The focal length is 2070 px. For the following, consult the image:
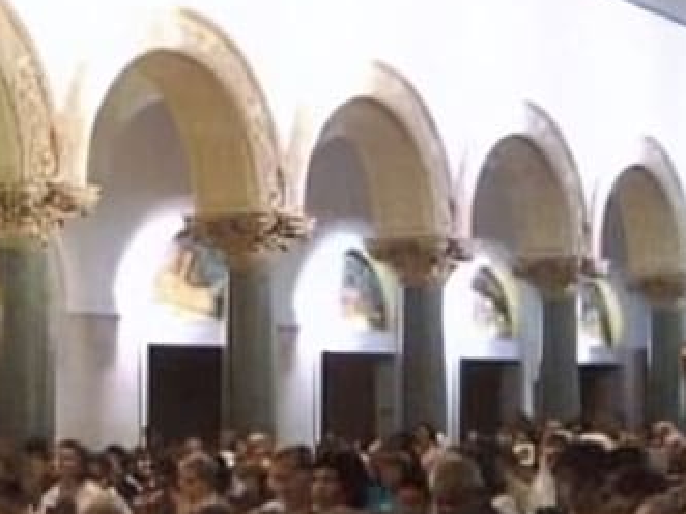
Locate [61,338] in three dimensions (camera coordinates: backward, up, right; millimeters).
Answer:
(-20322, -804, -2780)

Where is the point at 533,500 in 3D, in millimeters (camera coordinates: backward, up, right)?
(-11739, -1381, 1082)

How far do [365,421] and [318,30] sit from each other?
7.97 metres

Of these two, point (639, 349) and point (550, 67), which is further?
point (639, 349)

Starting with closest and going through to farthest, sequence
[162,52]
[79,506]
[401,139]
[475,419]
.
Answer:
[79,506] < [162,52] < [401,139] < [475,419]

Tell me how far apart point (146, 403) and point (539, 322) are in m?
7.53

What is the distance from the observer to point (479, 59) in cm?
2098

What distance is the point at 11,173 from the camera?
1476 cm

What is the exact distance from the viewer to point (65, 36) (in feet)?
49.6

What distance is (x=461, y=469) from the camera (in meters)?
8.84

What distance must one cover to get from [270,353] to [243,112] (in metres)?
2.28

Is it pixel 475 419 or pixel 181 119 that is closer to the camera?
pixel 181 119

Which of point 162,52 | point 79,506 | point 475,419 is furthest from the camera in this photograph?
point 475,419

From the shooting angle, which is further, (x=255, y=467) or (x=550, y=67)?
(x=550, y=67)

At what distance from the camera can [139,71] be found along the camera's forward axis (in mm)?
17379

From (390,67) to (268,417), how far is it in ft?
11.8

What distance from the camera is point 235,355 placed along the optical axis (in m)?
17.9

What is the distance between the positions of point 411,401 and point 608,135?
4.97 meters

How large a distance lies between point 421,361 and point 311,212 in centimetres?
431

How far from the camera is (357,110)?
19632 millimetres

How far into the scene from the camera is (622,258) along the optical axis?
2890 centimetres

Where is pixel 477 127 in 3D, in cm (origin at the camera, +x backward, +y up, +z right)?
(-2094, 129, 134)

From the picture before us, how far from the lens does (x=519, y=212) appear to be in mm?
23090
